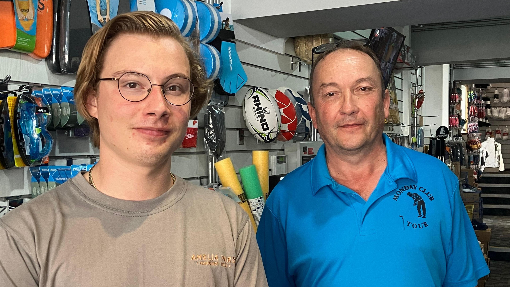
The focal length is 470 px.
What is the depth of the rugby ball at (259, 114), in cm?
336.5
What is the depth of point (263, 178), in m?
3.21
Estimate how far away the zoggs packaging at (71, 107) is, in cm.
195.7
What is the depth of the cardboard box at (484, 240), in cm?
592.2
